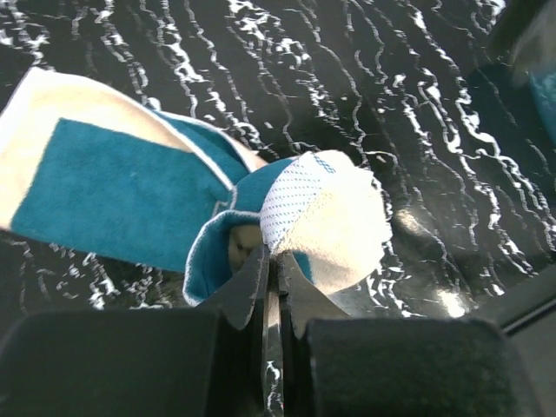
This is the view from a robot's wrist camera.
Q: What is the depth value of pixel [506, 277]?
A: 390 mm
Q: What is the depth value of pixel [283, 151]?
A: 396 mm
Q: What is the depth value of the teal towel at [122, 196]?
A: 355 mm
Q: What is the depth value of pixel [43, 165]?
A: 355 mm
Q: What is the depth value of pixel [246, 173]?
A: 348 mm
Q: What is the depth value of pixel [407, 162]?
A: 409 mm
